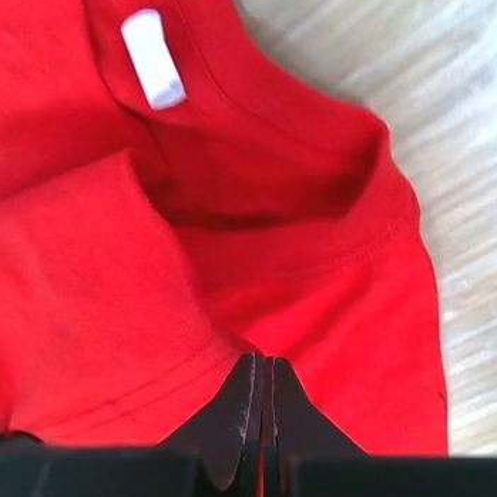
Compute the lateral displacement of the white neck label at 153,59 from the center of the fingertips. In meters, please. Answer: left 0.035
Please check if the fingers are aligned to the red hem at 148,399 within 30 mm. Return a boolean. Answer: false
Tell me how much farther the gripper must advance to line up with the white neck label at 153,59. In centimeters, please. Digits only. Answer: 8.5
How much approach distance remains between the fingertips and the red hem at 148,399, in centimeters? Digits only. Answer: 2.2
